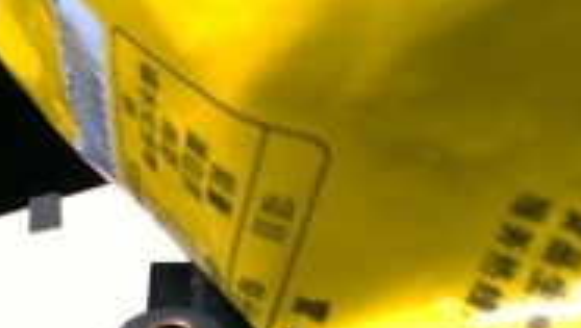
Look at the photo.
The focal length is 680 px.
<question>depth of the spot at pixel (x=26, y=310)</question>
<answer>About 34.5 centimetres</answer>
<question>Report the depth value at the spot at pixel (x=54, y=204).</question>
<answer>About 44.5 centimetres</answer>
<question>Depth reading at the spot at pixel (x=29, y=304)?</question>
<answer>About 35.0 centimetres</answer>
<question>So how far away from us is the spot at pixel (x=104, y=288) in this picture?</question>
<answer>About 35.7 centimetres</answer>
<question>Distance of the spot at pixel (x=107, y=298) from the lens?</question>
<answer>About 35.0 centimetres</answer>
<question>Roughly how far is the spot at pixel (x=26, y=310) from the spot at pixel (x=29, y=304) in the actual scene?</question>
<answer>About 0.6 centimetres</answer>
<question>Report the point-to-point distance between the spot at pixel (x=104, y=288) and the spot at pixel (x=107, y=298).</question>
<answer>About 0.9 centimetres</answer>
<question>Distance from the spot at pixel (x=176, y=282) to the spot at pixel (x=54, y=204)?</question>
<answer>About 37.4 centimetres</answer>
